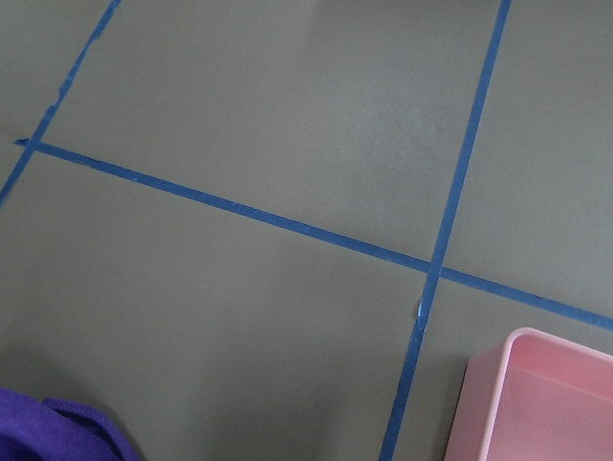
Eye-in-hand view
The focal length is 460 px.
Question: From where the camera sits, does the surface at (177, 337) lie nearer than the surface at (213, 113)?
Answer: yes

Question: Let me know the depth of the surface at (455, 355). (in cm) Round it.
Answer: 39

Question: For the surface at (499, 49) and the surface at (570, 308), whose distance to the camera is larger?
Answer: surface at (499, 49)

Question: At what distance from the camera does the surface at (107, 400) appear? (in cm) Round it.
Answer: 39

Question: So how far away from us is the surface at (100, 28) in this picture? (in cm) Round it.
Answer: 50

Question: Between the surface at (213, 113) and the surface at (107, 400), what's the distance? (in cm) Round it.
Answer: 28

